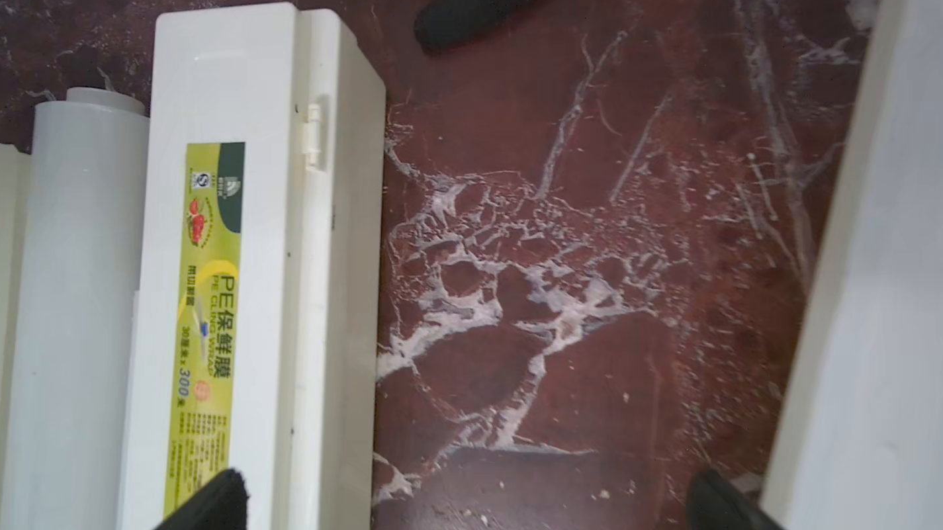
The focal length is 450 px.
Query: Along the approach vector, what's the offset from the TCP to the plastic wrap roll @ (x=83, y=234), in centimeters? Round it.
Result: 17
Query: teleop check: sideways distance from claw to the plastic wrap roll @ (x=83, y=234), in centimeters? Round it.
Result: left 22
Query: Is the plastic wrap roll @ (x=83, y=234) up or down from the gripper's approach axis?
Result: down
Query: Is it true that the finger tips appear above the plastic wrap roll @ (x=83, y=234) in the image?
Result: no
